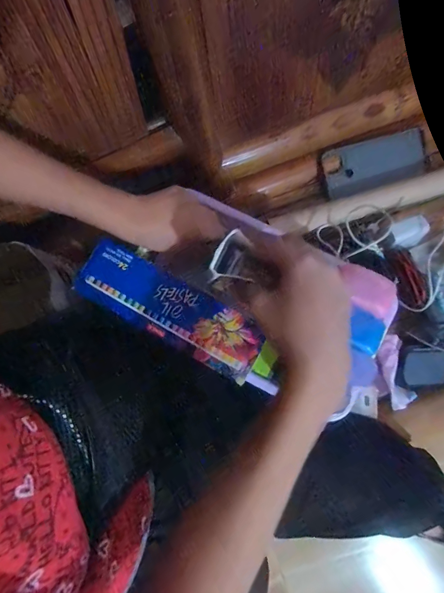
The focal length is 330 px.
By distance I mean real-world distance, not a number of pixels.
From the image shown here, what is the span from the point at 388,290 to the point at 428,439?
2.308 ft

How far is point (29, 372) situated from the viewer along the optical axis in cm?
31.6

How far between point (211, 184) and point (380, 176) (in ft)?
0.903

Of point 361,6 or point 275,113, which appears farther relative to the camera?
point 275,113

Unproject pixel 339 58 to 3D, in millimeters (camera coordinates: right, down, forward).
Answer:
(137, -277, 382)

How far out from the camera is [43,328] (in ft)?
1.099

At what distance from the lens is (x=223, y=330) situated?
0.350 metres

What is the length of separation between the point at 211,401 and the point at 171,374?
49 mm

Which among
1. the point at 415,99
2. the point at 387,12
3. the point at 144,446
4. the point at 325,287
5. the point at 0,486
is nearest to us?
the point at 0,486

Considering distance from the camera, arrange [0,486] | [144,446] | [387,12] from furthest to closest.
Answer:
[387,12]
[144,446]
[0,486]

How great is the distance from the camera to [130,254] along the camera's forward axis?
36.6 centimetres

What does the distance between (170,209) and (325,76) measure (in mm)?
253

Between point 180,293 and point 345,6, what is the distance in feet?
1.130

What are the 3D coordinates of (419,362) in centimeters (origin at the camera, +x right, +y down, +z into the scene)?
(26.3, 8.8, 43.7)

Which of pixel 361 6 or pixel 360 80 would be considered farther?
pixel 360 80

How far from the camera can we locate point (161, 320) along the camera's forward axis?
1.165 feet

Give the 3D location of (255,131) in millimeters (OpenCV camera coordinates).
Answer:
(44, -218, 433)

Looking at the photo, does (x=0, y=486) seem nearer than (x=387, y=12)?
Yes

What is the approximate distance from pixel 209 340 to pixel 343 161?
1.193 ft

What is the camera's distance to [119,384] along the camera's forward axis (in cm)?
33.3

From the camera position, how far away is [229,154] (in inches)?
17.57

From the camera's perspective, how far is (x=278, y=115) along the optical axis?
42.2 cm

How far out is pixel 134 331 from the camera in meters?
0.352
